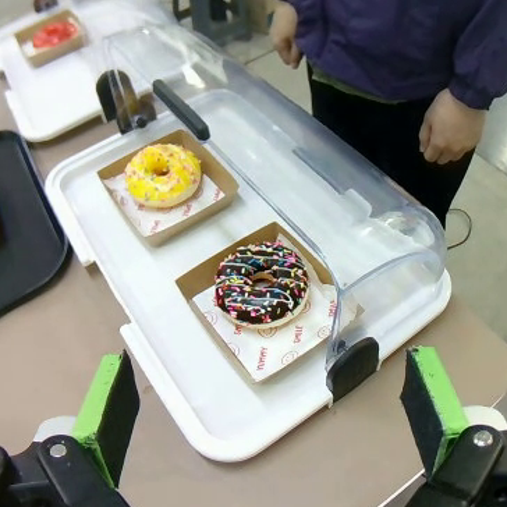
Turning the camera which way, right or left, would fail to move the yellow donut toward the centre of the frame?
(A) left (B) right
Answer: (B) right
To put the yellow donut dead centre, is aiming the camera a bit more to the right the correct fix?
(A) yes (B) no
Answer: (B) no
